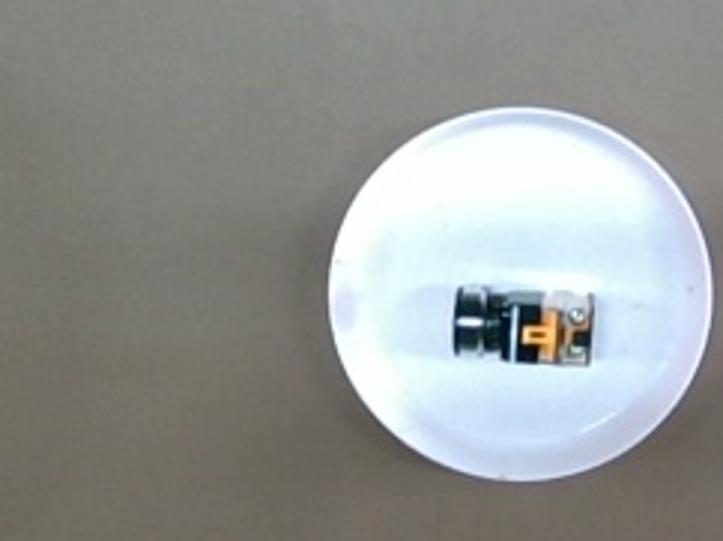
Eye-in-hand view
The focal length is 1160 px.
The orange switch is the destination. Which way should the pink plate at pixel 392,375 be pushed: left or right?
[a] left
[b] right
[b] right
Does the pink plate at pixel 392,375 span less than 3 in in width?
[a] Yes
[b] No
[b] No
